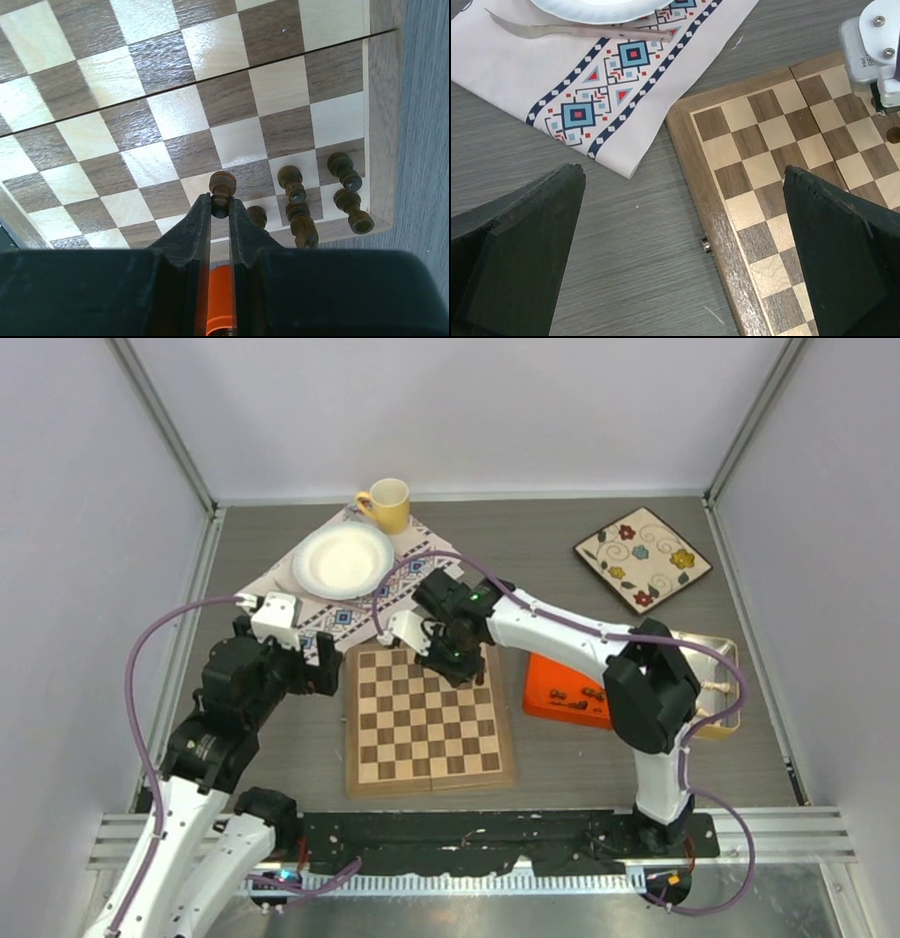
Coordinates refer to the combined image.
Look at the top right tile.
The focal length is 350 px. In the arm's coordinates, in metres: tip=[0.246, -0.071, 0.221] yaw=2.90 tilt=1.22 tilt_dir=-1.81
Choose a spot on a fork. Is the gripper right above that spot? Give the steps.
Fork: at (575, 29)
Where the gripper would land: (681, 217)
Gap right in the image ≈ -0.124 m
Gap up in the image ≈ 0.208 m
Image right, in the arm's axes = (cos(yaw), sin(yaw)) = (cos(2.90), sin(2.90)) = (-0.971, 0.239)
Image up, in the arm's axes = (-sin(yaw), cos(yaw)) = (-0.239, -0.971)
Move = gap right * image right + gap up * image up = -0.124 * (-0.971, 0.239) + 0.208 * (-0.239, -0.971) = (0.071, -0.232) m
Target = tip + move = (0.246, -0.071) + (0.071, -0.232) = (0.317, -0.303) m
Distance to move = sqrt(0.071^2 + (-0.232)^2) = 0.243 m
Lined up (within 0.02 m)? 0.243 >= 0.02, so no
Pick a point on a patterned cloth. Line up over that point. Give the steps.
Patterned cloth: at (629, 67)
Where the gripper would land: (681, 217)
Gap right in the image ≈ -0.061 m
Gap up in the image ≈ 0.165 m
Image right, in the arm's axes = (cos(yaw), sin(yaw)) = (cos(2.90), sin(2.90)) = (-0.971, 0.239)
Image up, in the arm's axes = (-sin(yaw), cos(yaw)) = (-0.239, -0.971)
Move = gap right * image right + gap up * image up = -0.061 * (-0.971, 0.239) + 0.165 * (-0.239, -0.971) = (0.020, -0.175) m
Target = tip + move = (0.246, -0.071) + (0.020, -0.175) = (0.266, -0.246) m
Distance to move = sqrt(0.020^2 + (-0.175)^2) = 0.176 m
Already lined up (within 0.02 m)? 0.176 >= 0.02, so no
